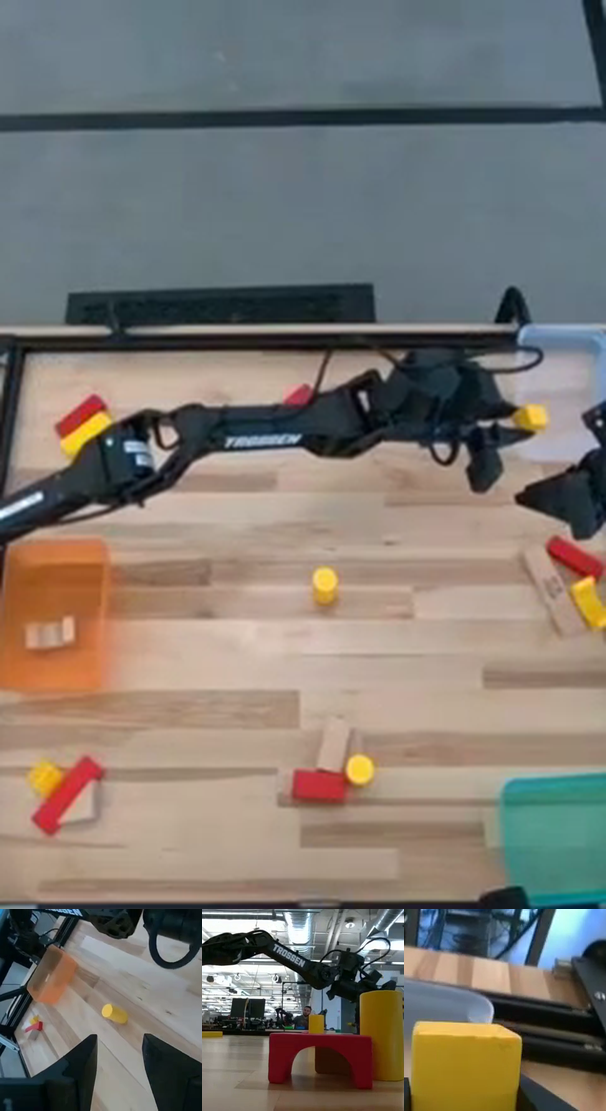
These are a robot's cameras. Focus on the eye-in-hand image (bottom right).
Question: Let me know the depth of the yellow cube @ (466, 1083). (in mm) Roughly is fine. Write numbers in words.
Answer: ninety millimetres

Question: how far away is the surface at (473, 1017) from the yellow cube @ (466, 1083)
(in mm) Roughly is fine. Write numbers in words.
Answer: one hundred thirty-one millimetres

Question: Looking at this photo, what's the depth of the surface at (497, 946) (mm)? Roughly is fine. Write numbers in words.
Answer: two thousand five hundred ninety-four millimetres

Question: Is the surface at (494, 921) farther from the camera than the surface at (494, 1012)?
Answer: yes

